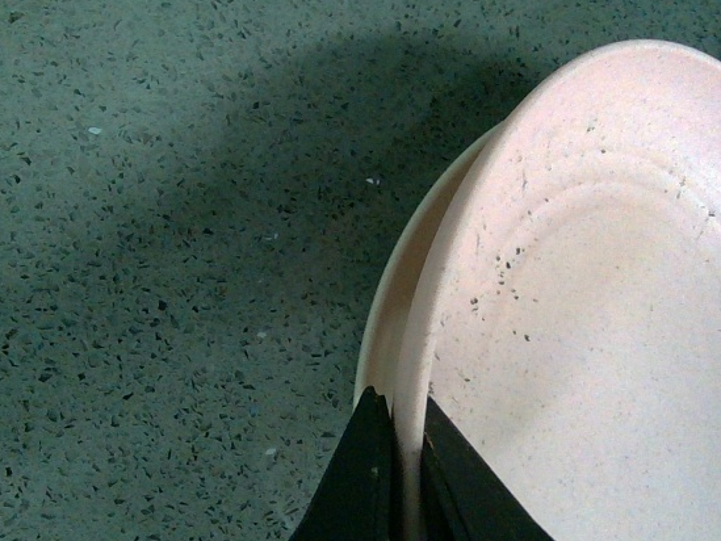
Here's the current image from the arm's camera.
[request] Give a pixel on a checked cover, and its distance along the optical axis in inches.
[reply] Not found
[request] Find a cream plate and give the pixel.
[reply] [382, 321]
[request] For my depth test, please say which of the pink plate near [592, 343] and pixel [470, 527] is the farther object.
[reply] pink plate near [592, 343]
